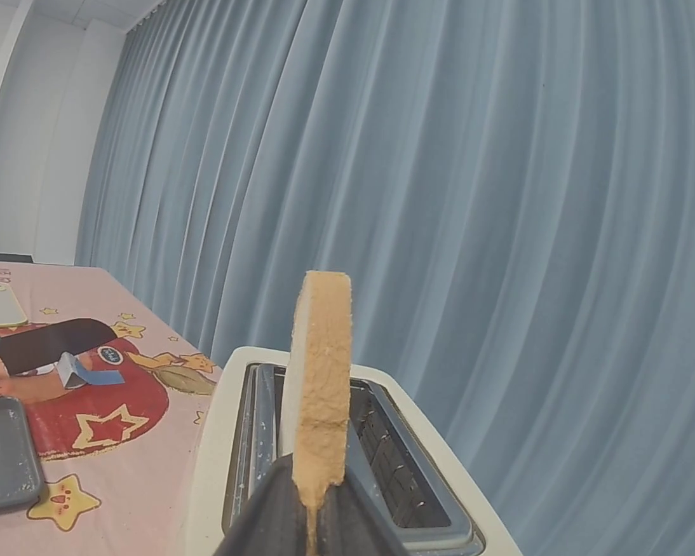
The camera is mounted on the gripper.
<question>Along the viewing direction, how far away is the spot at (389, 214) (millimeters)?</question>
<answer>907 millimeters</answer>
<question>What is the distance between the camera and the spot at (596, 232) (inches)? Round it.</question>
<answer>25 inches</answer>
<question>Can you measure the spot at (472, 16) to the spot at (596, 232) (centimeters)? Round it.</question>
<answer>70 centimeters</answer>
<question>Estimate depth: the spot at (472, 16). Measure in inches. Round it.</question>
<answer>31 inches</answer>
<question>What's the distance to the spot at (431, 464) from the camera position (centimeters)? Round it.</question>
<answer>15 centimeters</answer>
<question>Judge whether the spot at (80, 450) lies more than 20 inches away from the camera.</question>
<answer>No</answer>
